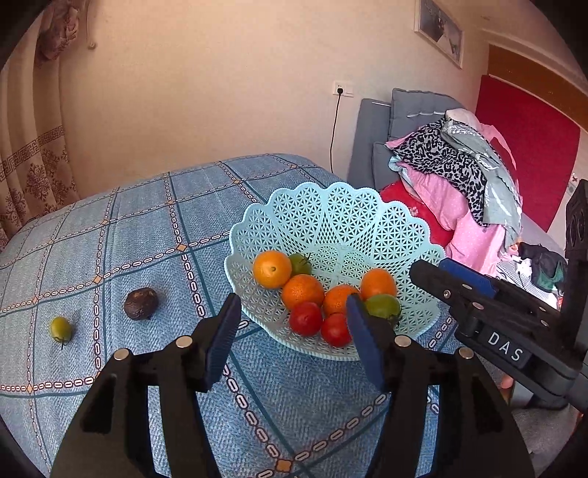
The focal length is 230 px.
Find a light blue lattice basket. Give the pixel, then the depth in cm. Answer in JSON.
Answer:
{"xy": [330, 220], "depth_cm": 29.1}

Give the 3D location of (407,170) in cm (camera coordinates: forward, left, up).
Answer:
(121.4, -71.3, 43.5)

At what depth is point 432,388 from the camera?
13.9cm

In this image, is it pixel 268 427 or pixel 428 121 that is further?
pixel 428 121

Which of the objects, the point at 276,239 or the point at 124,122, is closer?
the point at 276,239

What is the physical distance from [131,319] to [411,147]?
1.549 metres

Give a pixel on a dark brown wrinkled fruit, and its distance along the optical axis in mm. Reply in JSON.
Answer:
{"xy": [141, 304], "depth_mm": 171}

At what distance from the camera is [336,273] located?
0.813 feet

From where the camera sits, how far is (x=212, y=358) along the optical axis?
7.0cm

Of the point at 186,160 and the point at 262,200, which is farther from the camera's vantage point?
the point at 186,160

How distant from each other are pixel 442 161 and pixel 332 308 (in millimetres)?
1311

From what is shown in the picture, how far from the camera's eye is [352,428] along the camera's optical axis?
0.128m

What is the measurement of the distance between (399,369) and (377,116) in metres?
1.610

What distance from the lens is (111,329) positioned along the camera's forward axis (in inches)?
6.50

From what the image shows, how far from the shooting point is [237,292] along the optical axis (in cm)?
17.0

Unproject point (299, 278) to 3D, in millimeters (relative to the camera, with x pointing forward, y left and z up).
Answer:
(197, -7, -33)

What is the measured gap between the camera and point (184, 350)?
6.9 cm

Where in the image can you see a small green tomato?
(61, 330)

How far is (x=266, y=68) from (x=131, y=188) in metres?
0.944

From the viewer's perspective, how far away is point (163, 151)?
2.965 feet

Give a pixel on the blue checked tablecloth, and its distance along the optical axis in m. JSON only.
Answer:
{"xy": [146, 228], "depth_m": 0.284}
